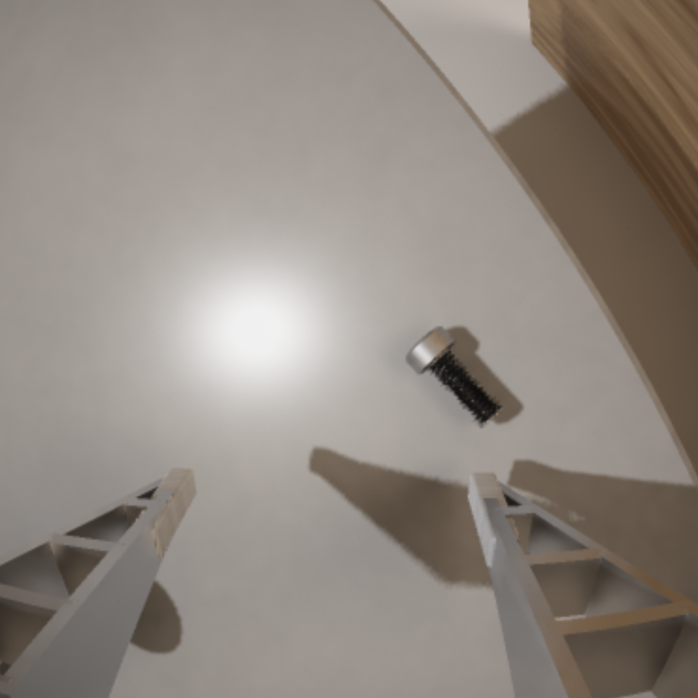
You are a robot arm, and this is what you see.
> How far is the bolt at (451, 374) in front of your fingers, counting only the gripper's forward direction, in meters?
0.012 m
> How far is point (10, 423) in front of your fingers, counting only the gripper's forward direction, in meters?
0.068 m
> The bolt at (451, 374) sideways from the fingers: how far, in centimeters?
right by 2.8 cm
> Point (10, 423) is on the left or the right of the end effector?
left
